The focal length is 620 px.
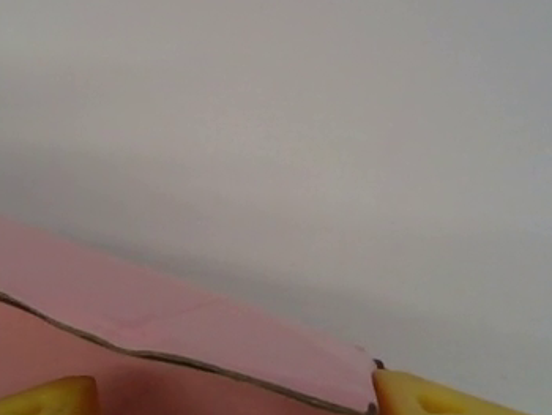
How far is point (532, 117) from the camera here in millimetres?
304

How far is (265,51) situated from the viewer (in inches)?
13.17

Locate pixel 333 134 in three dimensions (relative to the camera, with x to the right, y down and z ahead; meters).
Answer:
(0.027, -0.035, 0.293)

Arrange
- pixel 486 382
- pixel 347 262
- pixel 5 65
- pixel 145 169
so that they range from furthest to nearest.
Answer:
pixel 5 65, pixel 145 169, pixel 347 262, pixel 486 382

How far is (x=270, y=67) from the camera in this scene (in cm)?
32.6

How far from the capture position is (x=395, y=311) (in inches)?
9.10

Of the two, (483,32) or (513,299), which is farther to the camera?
(483,32)

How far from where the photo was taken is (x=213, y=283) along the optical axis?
0.24 metres

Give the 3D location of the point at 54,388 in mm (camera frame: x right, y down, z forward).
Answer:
(-31, 25, 84)

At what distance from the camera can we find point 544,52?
0.34 m

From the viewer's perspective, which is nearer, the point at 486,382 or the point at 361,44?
the point at 486,382

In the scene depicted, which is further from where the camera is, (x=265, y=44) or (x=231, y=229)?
(x=265, y=44)

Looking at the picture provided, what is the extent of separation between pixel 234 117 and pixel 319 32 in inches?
3.45

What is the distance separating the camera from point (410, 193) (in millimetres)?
270

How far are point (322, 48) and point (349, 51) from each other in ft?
0.05

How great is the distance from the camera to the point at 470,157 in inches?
11.24

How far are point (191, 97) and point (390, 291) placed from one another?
0.14 m

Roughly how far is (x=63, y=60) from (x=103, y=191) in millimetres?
104

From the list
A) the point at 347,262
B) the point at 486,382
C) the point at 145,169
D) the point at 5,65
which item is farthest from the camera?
the point at 5,65

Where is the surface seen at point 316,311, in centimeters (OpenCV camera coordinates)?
(1.4, 3.8, 23.0)

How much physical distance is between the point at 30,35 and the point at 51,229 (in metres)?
0.15

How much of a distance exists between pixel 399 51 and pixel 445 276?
14.7 cm

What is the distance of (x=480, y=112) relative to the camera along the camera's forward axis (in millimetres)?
306
